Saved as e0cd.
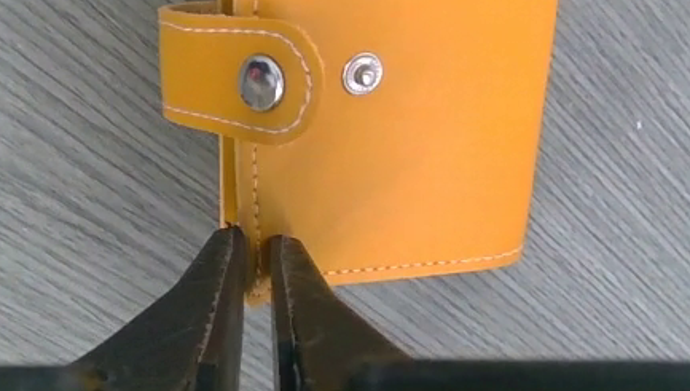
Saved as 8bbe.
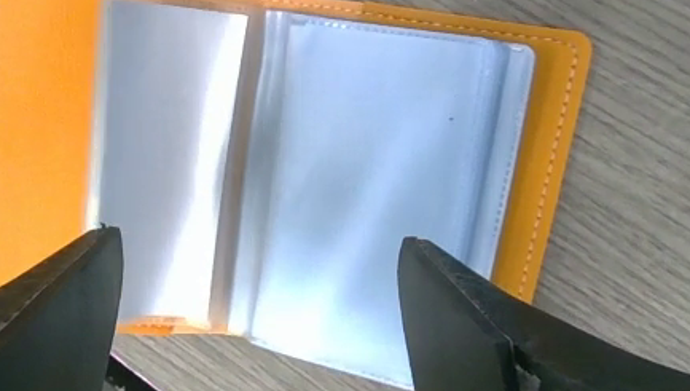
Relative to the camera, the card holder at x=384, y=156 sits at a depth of 17 cm.
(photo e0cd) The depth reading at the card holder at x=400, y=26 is 13 cm.
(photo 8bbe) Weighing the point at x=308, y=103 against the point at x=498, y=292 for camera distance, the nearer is the point at x=498, y=292.
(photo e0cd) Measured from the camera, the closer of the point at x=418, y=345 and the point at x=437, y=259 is the point at x=437, y=259.
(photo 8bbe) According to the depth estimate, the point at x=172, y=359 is 22 cm from the camera.
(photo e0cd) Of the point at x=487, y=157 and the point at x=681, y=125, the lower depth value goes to the point at x=487, y=157.
